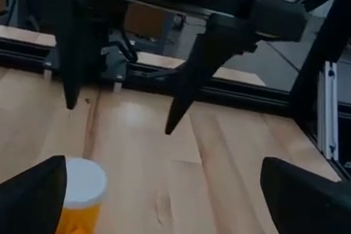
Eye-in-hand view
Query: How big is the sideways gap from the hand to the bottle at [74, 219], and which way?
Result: My estimate is 5.7 centimeters left.
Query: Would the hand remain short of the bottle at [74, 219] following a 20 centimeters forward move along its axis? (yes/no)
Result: No
